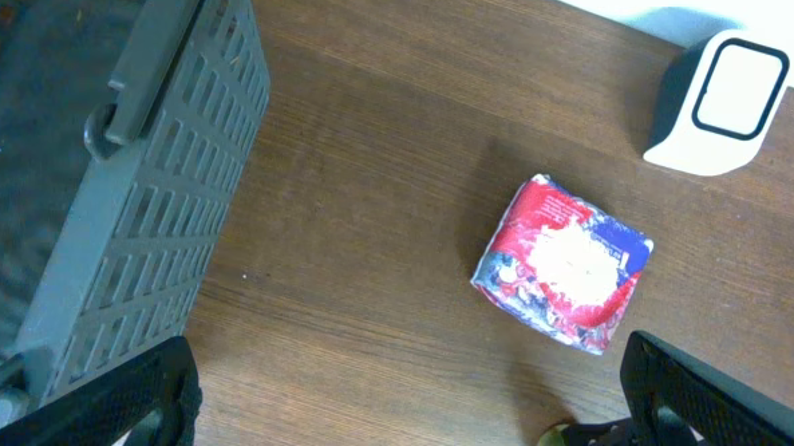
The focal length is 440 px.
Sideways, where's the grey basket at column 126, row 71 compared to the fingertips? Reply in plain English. 11.1 centimetres to the left or so.
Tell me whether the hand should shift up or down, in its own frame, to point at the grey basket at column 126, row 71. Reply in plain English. It's up in the gripper's frame.
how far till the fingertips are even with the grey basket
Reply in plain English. Estimated 10.2 centimetres.
